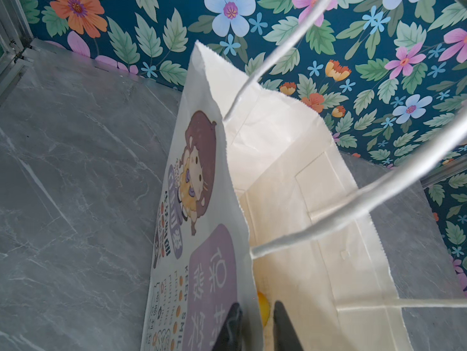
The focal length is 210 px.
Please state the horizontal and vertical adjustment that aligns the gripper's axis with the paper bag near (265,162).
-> right by 0.010 m, up by 0.007 m
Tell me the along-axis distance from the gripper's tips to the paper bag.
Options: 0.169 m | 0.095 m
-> 0.169 m
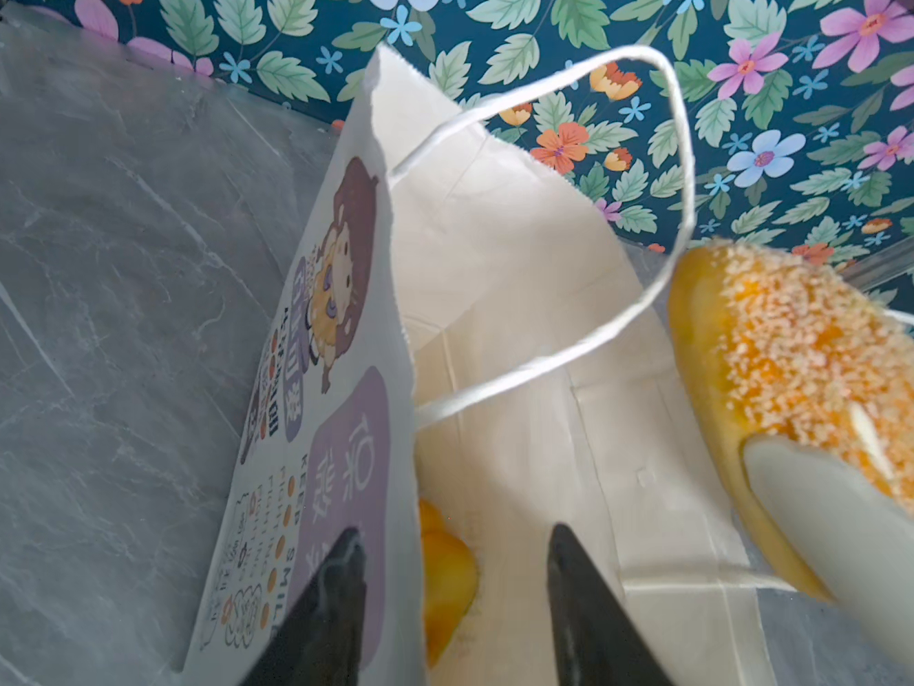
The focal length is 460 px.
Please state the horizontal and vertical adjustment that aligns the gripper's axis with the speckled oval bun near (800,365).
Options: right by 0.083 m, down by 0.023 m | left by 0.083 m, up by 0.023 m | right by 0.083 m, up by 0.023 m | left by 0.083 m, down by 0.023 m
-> right by 0.083 m, up by 0.023 m
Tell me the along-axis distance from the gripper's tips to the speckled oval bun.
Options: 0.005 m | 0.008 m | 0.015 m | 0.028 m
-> 0.028 m
